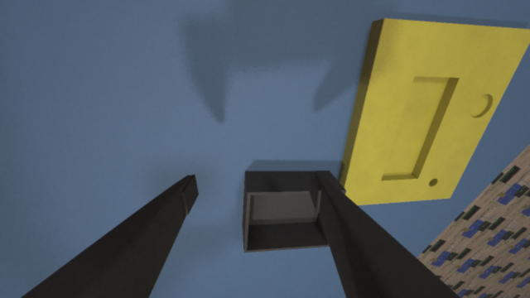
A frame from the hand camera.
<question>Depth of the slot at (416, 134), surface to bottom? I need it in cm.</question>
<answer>Approximately 1 centimeter.</answer>
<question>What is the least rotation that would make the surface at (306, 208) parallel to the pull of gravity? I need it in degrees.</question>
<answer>Approximately 90°.</answer>
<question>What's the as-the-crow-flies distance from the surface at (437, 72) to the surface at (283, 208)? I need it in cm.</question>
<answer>Approximately 22 centimeters.</answer>
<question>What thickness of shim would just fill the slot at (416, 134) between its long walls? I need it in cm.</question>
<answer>Approximately 5 centimeters.</answer>
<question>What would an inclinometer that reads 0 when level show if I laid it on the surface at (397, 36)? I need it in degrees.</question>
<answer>Approximately 0°.</answer>
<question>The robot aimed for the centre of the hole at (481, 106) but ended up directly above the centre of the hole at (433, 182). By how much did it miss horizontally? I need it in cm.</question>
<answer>Approximately 10 centimeters.</answer>
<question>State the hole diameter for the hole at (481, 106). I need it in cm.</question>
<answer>Approximately 3 centimeters.</answer>
